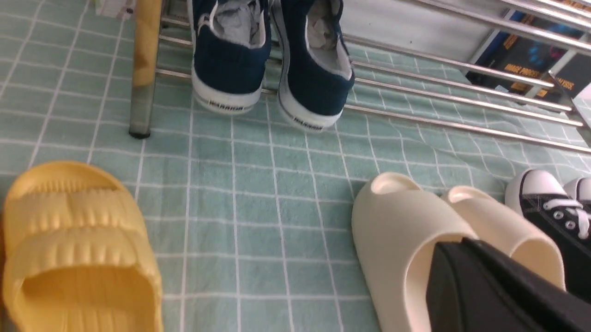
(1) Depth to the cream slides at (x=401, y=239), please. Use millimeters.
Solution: 381 mm
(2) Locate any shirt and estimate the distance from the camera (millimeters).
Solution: no shirt in view
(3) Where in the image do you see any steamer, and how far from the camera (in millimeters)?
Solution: no steamer in view
